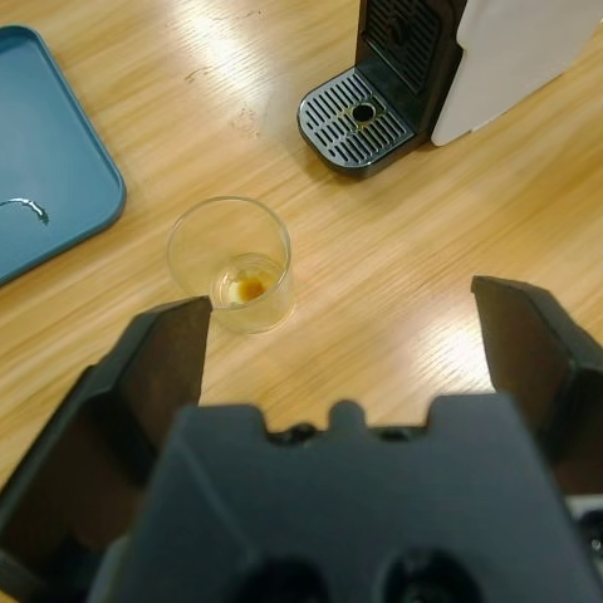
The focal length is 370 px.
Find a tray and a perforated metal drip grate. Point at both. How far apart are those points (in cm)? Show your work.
Tray: pixel (24, 181), depth ~ 30.5 cm
Perforated metal drip grate: pixel (348, 122), depth ~ 30.8 cm
Difference in the image plane ~ 27.3 cm
Depth difference = 30.8 - 30.5 = 0.3 cm
Distance = sqrt(difference in the image plane**2 + depth difference**2) = sqrt(27.3**2 + 0.3**2) = 27.3 cm
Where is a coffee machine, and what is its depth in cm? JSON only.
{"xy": [444, 65], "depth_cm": 24.5}
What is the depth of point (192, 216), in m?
0.225
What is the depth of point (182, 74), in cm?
33.8
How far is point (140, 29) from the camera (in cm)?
34.7
